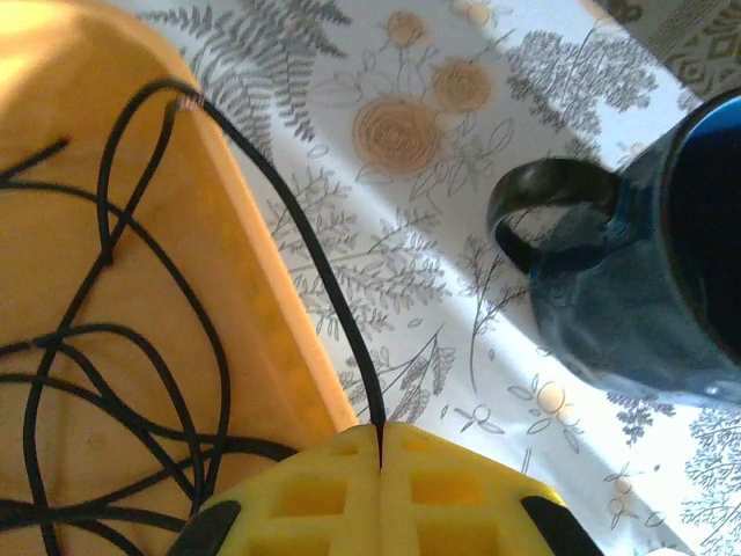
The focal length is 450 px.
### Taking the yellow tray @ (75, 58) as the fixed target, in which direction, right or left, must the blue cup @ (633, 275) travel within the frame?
Left

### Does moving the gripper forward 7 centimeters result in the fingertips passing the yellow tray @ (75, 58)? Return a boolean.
False

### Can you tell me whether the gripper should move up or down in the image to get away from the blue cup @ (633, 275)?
Down

